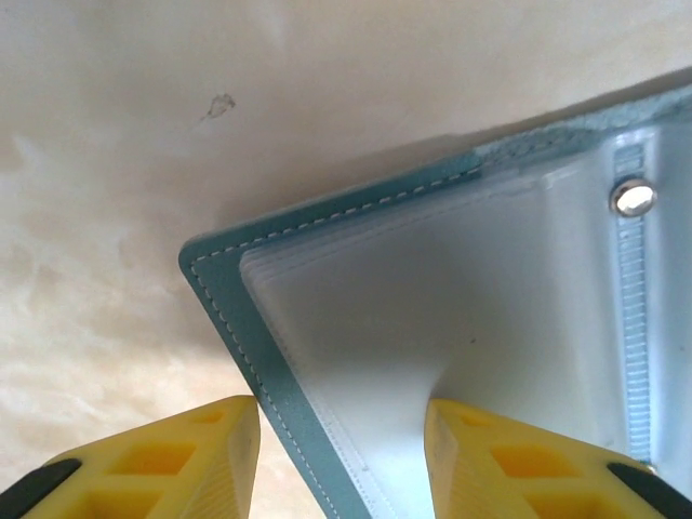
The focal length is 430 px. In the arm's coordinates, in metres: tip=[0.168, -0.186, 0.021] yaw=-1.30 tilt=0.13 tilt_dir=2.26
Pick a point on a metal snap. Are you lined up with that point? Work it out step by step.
Metal snap: pixel (634, 197)
Going straight down, the gripper lands at: (345, 394)
Error right in the image ≈ 0.044 m
Error up in the image ≈ 0.053 m
Image right, in the arm's axes = (cos(yaw), sin(yaw)) = (cos(-1.30), sin(-1.30)) = (0.267, -0.964)
Image up, in the arm's axes = (-sin(yaw), cos(yaw)) = (0.964, 0.267)
Move = error right * image right + error up * image up = 0.044 * (0.267, -0.964) + 0.053 * (0.964, 0.267) = (0.063, -0.028) m
Goal = tip + move = (0.168, -0.186) + (0.063, -0.028) = (0.231, -0.214) m
Length of the move = sqrt(0.063^2 + (-0.028)^2) = 0.069 m
Lined up (within 0.02 m)? 0.069 >= 0.02, so no
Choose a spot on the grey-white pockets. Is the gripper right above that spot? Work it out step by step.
Grey-white pockets: pixel (434, 293)
Going straight down, the gripper lands at: (345, 394)
Error right in the image ≈ 0.016 m
Error up in the image ≈ 0.029 m
Image right, in the arm's axes = (cos(yaw), sin(yaw)) = (cos(-1.30), sin(-1.30)) = (0.267, -0.964)
Image up, in the arm's axes = (-sin(yaw), cos(yaw)) = (0.964, 0.267)
Move = error right * image right + error up * image up = 0.016 * (0.267, -0.964) + 0.029 * (0.964, 0.267) = (0.032, -0.008) m
Goal = tip + move = (0.168, -0.186) + (0.032, -0.008) = (0.200, -0.194) m
Length of the move = sqrt(0.032^2 + (-0.008)^2) = 0.033 m
Lined up (within 0.02 m)? 0.033 >= 0.02, so no
